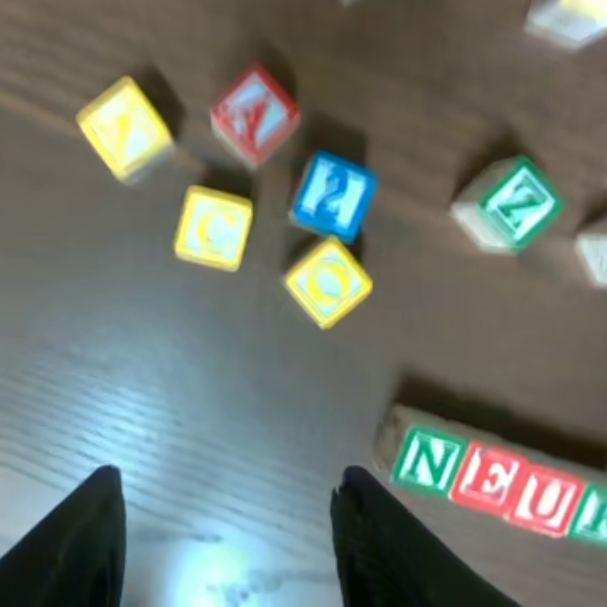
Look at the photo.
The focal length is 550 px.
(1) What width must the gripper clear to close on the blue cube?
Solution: It measures about 31mm.
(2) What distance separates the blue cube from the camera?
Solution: Close to 241mm.
